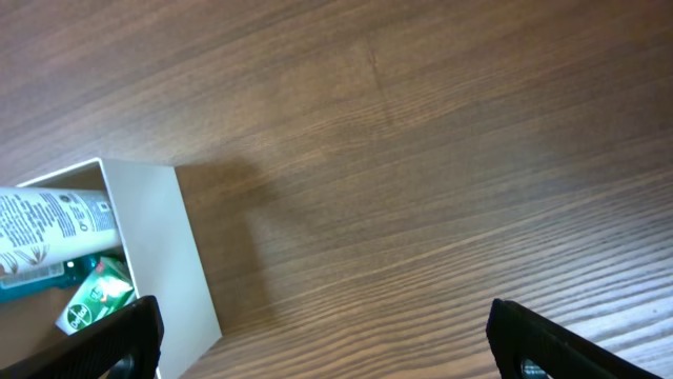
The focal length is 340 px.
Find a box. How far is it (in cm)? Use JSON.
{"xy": [141, 187], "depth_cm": 29.7}
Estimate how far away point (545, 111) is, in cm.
32.1
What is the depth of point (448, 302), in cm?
32.7
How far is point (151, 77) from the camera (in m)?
0.368
